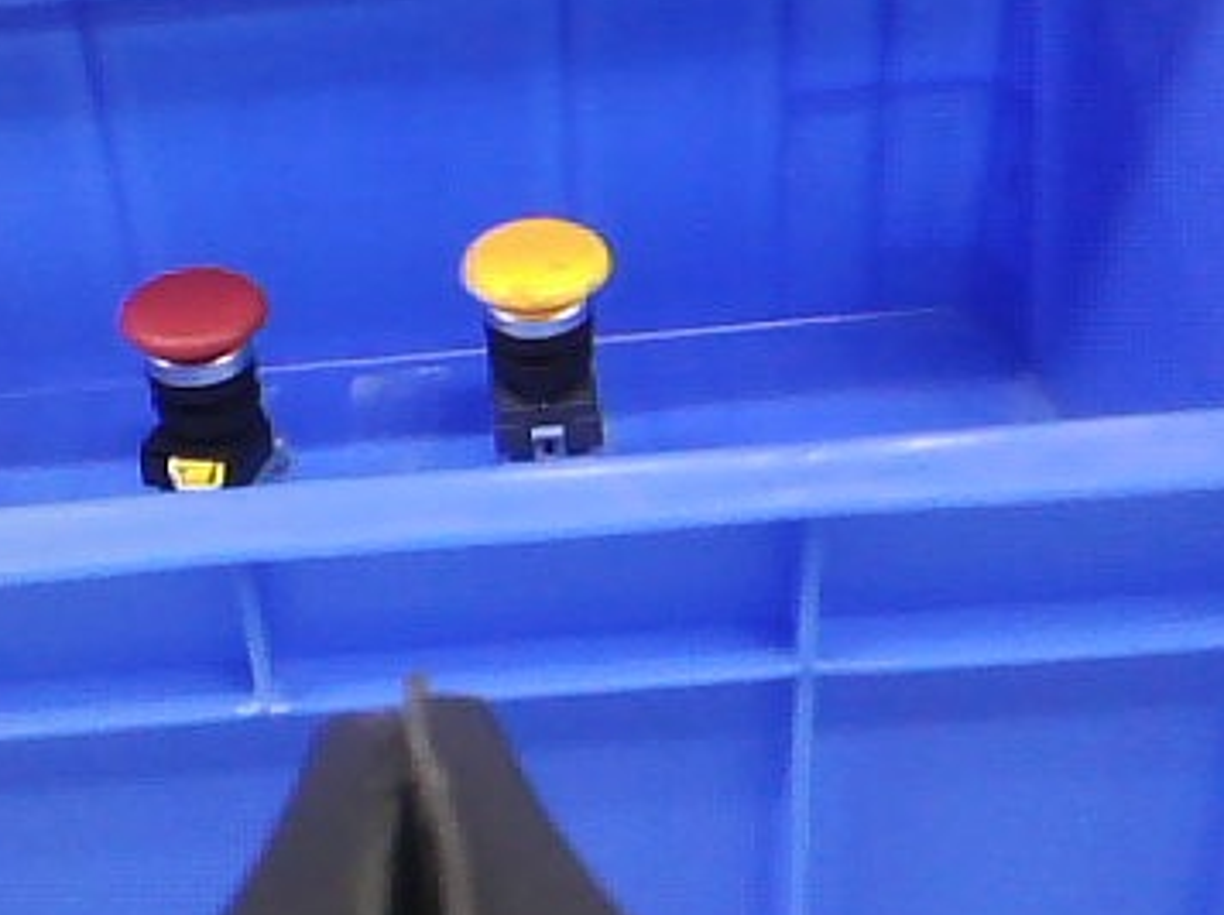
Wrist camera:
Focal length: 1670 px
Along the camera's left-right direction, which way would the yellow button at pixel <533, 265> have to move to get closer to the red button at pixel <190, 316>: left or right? left
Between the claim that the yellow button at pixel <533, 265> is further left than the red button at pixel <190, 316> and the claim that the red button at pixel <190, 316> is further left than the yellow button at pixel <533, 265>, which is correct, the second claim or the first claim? the second claim
